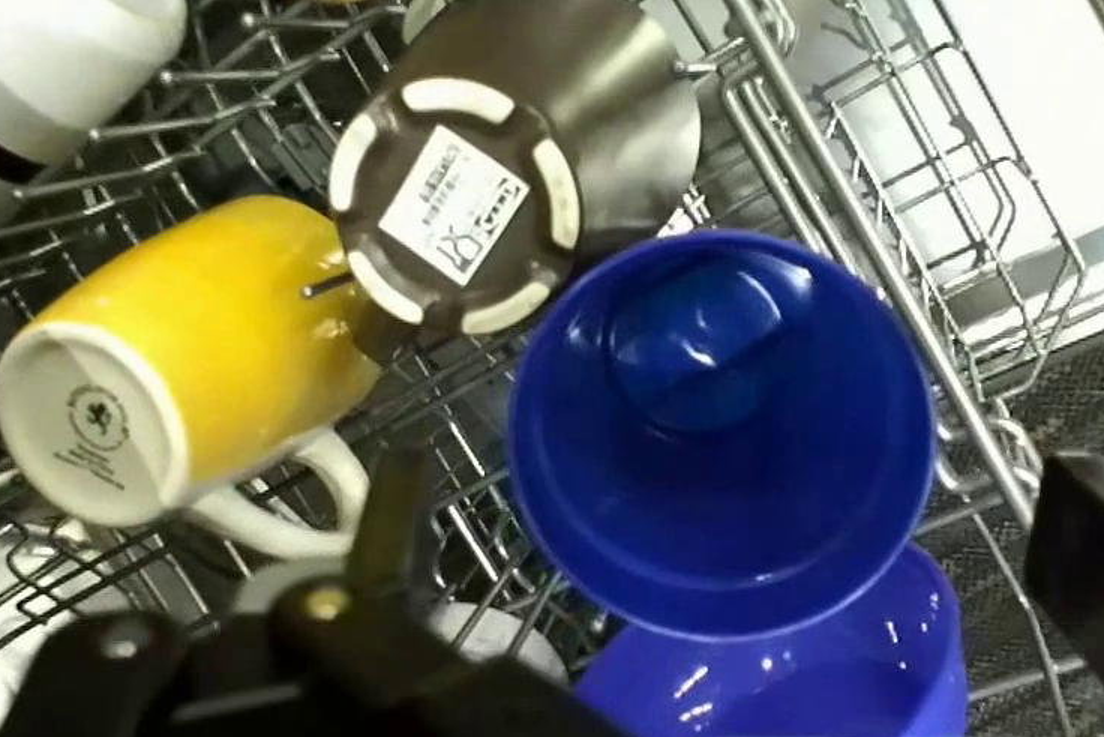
width across the yellow mug ... 103 millimeters.
the yellow mug z-depth ... 290 millimeters.
distance camera to the blue cup ... 333 millimeters.
